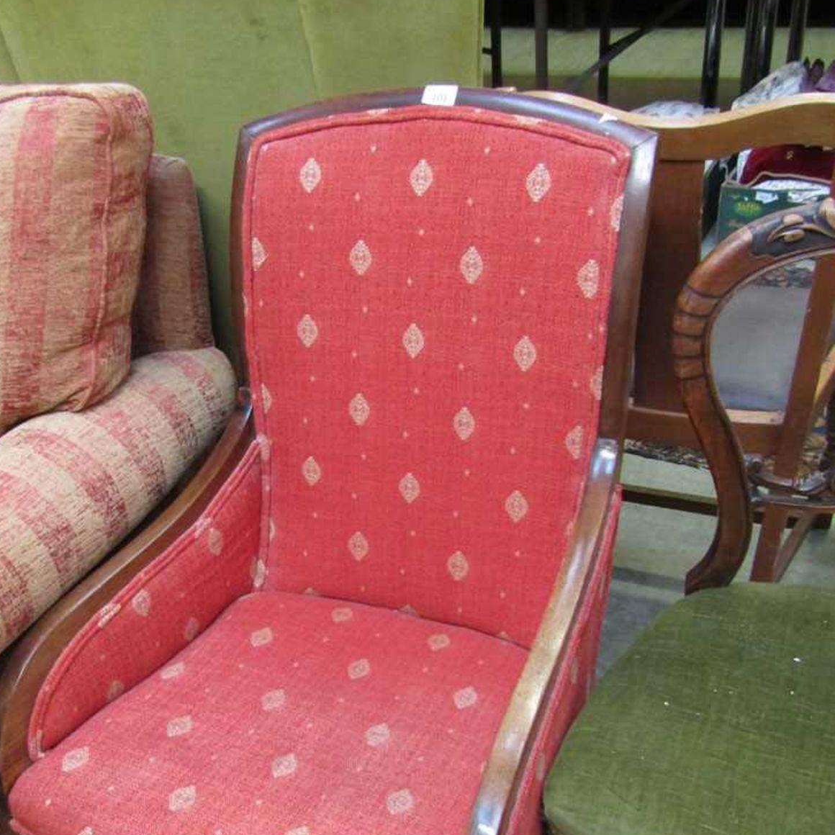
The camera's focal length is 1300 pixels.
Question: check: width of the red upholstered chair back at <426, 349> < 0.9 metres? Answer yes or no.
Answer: yes

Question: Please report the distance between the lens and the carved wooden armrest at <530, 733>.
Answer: approximately 1.21 metres

